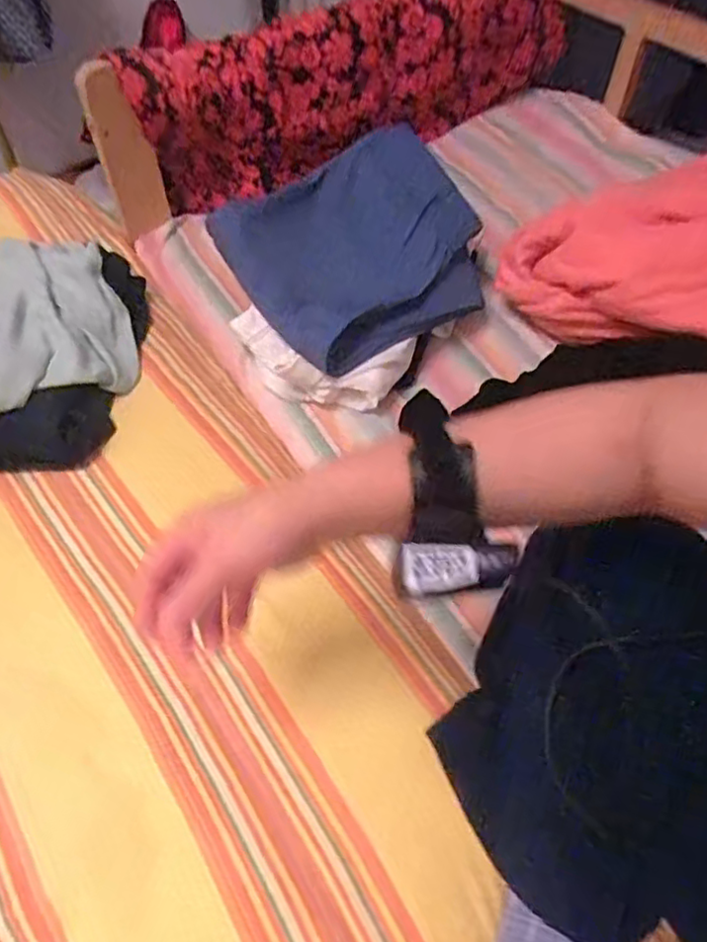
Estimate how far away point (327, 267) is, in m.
0.690
